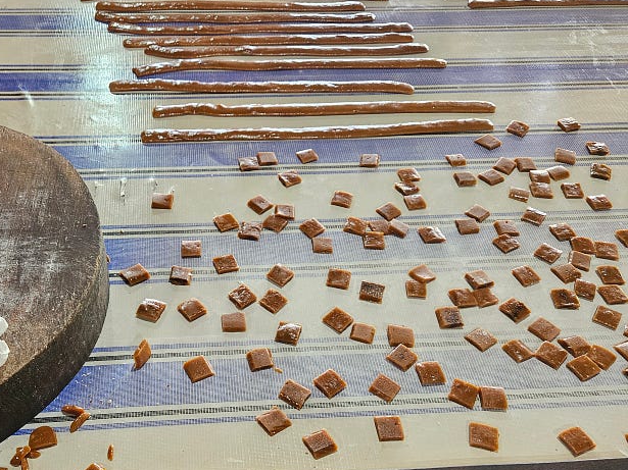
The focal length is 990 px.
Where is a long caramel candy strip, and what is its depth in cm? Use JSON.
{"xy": [318, 131], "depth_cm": 110.6}
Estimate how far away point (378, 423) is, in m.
0.795
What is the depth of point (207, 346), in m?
0.853
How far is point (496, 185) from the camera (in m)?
1.041
